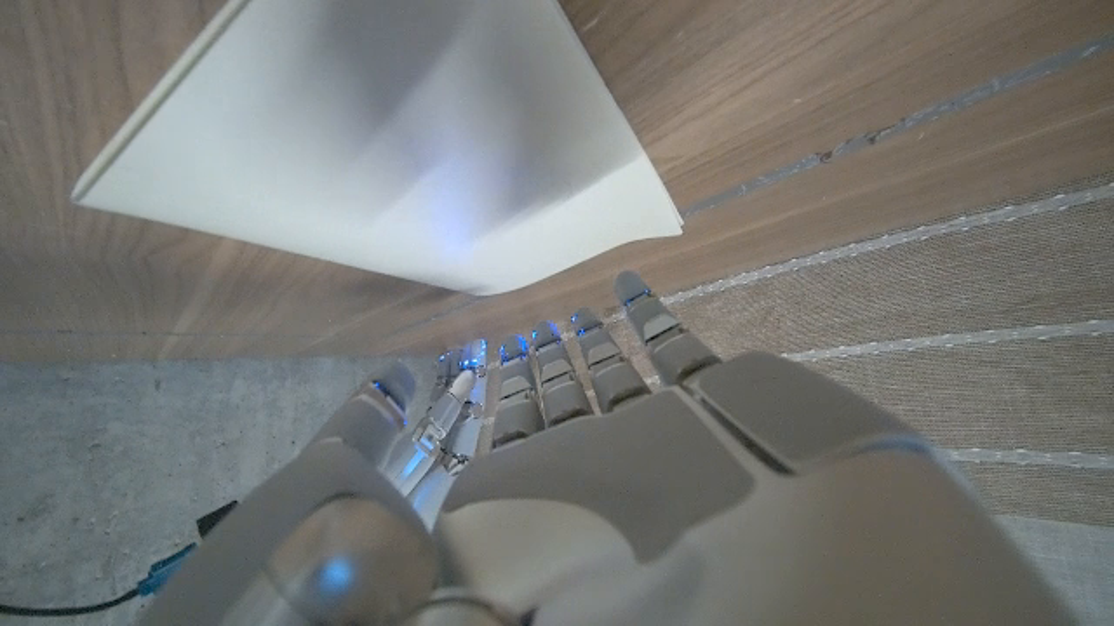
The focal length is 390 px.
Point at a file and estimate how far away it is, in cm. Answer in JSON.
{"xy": [375, 133], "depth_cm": 17.7}
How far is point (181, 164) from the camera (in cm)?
18.3
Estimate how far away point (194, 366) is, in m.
0.683
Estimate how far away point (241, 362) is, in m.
0.725
